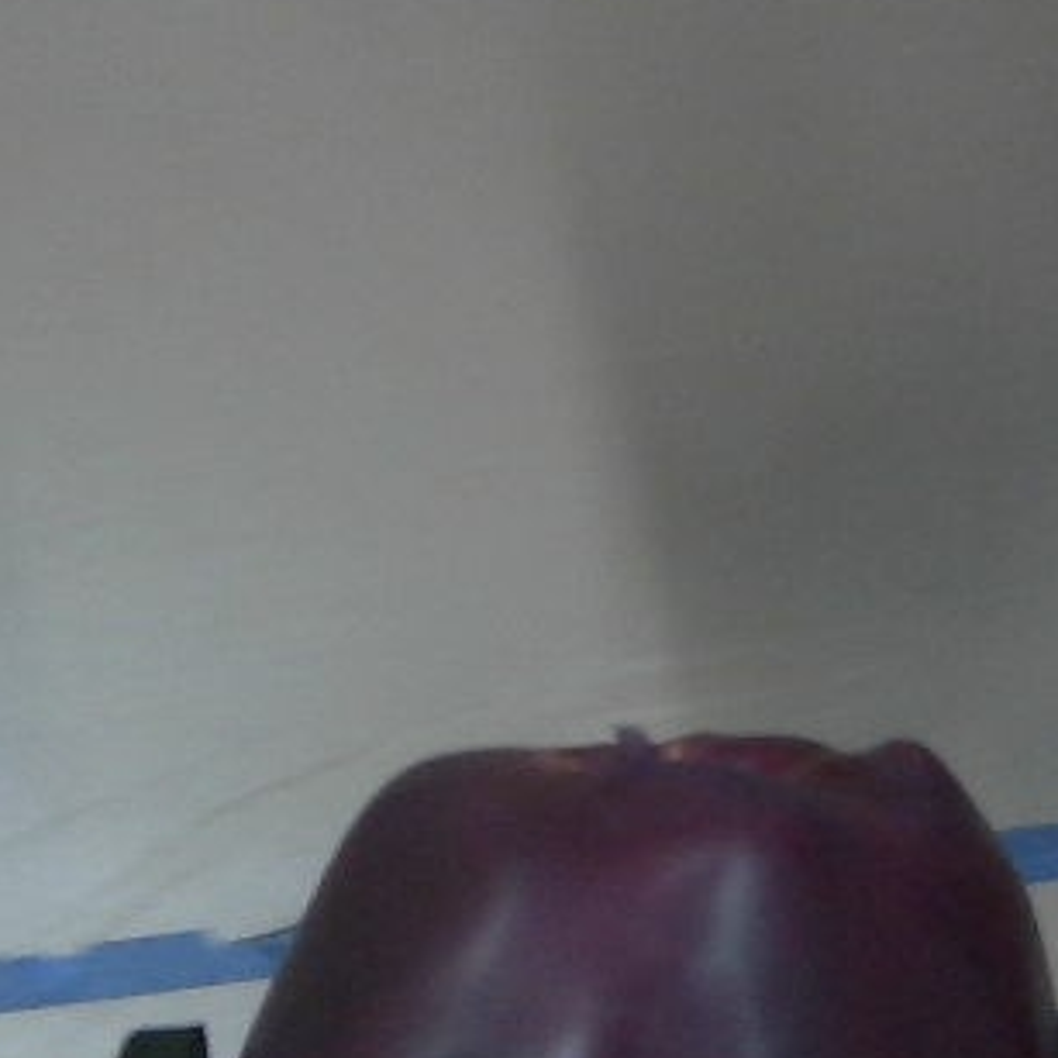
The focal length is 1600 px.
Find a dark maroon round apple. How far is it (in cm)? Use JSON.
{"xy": [646, 1035], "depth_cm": 13.2}
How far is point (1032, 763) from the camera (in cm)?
27.1
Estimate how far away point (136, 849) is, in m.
0.270
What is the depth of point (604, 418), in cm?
26.5
